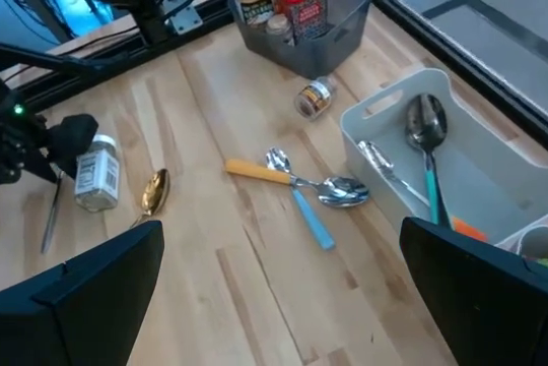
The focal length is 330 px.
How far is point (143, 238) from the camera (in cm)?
9.1
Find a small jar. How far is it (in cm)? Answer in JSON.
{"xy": [96, 174], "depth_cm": 45.2}
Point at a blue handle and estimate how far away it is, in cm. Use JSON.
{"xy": [320, 233], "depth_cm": 37.7}
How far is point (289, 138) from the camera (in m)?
0.466
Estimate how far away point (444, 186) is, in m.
0.382
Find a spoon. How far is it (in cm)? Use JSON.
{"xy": [277, 161], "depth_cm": 43.5}
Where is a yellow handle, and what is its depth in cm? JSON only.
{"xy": [238, 167], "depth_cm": 44.6}
